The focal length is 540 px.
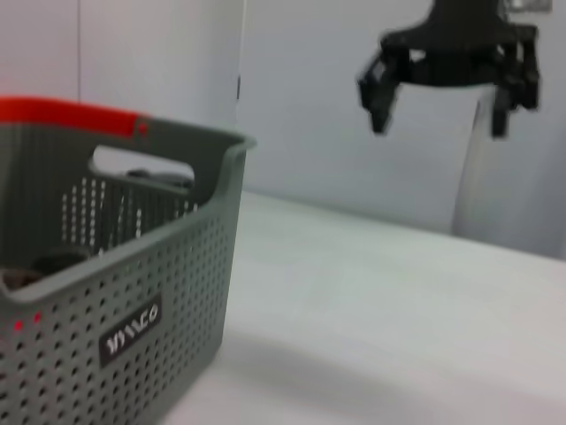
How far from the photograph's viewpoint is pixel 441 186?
87.9cm

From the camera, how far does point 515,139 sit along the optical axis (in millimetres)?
853

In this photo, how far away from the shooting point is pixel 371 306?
23.28 inches

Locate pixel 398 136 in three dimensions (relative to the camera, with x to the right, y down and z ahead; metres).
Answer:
(0.196, -0.128, 0.876)

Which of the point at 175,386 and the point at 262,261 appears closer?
the point at 175,386

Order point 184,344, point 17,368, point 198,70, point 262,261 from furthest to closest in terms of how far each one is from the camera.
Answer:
point 198,70 → point 262,261 → point 184,344 → point 17,368

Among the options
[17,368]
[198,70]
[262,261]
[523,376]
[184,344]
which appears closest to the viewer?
[17,368]

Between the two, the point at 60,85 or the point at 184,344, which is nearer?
the point at 184,344

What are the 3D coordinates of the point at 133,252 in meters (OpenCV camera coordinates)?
(-0.077, 0.020, 0.288)

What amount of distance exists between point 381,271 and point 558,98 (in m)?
0.407

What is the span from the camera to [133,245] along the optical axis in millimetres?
294

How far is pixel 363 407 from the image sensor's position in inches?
16.65

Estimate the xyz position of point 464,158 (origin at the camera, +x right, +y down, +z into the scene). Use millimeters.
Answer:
(297, -91, 858)

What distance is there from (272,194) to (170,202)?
488mm

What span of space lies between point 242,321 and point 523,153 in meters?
0.573

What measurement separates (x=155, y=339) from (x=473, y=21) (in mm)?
311

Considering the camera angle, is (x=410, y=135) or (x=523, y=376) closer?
(x=523, y=376)

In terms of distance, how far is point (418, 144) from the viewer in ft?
2.856

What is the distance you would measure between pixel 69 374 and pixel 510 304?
528 mm

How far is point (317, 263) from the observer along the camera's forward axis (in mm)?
692

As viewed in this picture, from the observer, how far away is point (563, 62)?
2.648ft

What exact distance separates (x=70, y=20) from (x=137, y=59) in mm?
120

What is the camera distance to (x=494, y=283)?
2.264 feet
